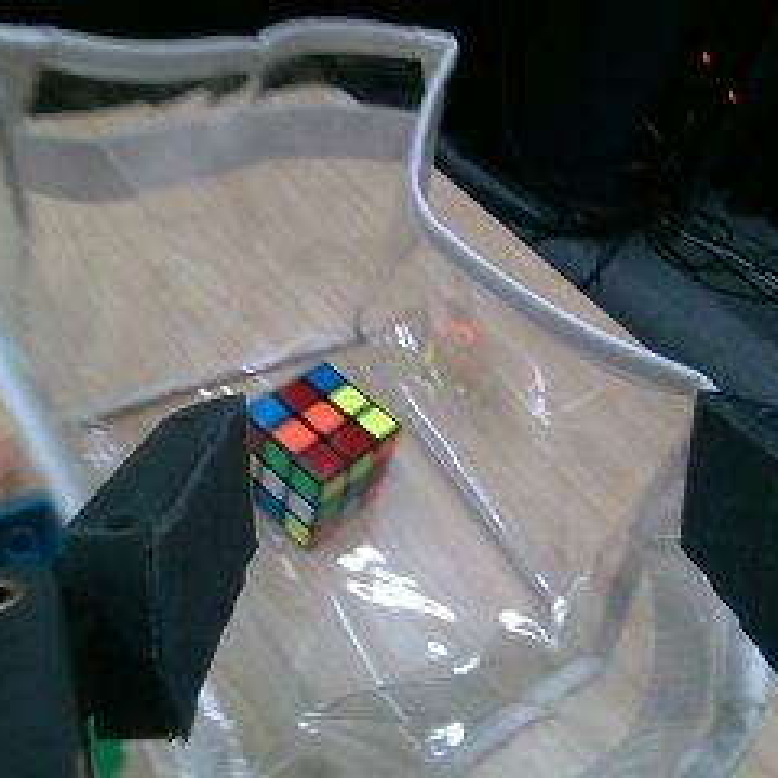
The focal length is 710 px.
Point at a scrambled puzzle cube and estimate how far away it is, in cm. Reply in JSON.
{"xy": [322, 432], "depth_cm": 32.5}
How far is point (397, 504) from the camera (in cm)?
37.6
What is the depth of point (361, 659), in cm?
31.5
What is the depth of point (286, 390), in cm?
33.7
